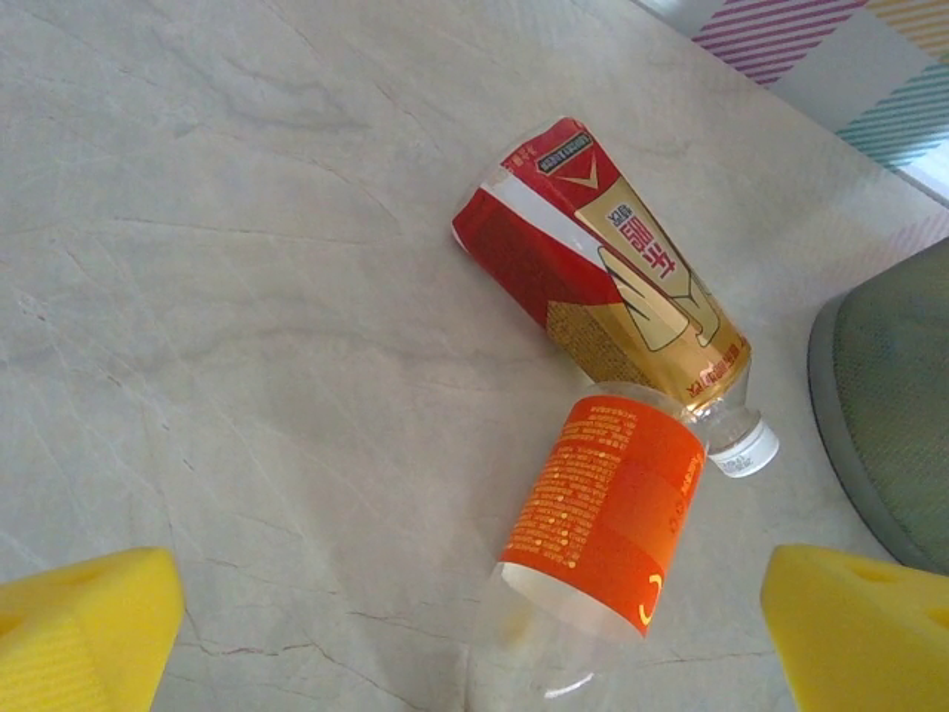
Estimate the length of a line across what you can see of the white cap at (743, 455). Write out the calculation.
True span ≈ 2.9 cm
Endpoints: (723, 470), (775, 434)
Span in the image = √((775 − 723)² + (470 − 434)²) = 63 px
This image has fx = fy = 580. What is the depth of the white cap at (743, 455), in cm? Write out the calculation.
Depth = focal length × true span ÷ span in the image = 580 × 2.9 ÷ 63 = 26.7 cm
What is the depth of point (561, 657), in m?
0.236
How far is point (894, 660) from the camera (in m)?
0.067
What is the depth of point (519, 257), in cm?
25.4
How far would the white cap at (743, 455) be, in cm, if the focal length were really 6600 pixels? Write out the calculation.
Depth = focal length × true span ÷ span in the image = 6600 × 2.9 ÷ 63 = 303.8 cm
